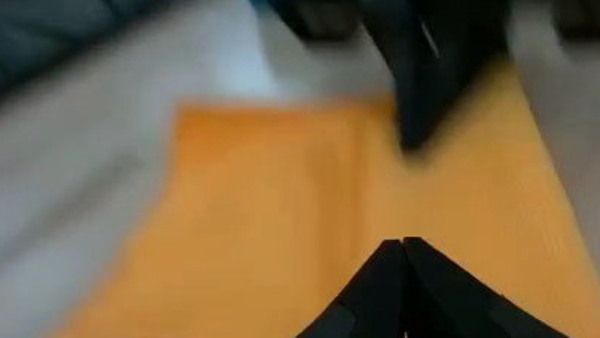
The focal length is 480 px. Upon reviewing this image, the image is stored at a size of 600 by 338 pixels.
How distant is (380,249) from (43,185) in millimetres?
286

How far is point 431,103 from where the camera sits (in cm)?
22.4

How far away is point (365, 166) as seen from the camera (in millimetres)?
238

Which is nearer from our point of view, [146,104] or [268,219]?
[268,219]

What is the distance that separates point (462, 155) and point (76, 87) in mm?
346

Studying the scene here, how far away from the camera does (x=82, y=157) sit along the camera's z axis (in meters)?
0.34

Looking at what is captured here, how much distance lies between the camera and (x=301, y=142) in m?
0.27

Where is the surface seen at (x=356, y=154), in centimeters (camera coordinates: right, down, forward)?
(3.0, -0.8, 24.7)

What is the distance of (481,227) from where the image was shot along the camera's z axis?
0.19 metres

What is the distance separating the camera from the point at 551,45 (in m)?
0.27

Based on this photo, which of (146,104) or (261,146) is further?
(146,104)

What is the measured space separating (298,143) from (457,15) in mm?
106

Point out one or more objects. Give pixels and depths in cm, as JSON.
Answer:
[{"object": "cloth", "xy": [319, 215], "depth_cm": 22.5}]

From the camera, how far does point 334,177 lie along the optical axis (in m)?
0.24

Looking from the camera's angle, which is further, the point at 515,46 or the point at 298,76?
the point at 298,76

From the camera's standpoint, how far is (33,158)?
0.36 metres

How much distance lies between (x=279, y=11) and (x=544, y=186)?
17.4cm

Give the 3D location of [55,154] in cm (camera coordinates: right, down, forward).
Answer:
(-16.6, -1.0, 35.0)
